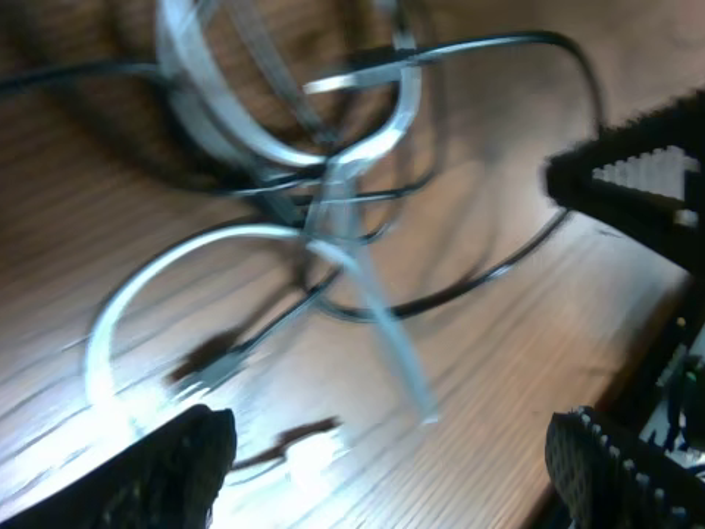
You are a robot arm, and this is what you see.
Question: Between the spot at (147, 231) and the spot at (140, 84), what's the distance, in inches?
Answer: 1.8 inches

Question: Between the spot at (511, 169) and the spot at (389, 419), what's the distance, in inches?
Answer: 5.7 inches

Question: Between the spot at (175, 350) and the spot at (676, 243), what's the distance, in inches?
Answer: 7.0 inches

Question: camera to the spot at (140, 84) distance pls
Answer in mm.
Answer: 154 millimetres

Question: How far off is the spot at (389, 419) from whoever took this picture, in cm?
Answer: 21.6 centimetres

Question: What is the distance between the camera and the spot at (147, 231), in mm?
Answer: 158 millimetres

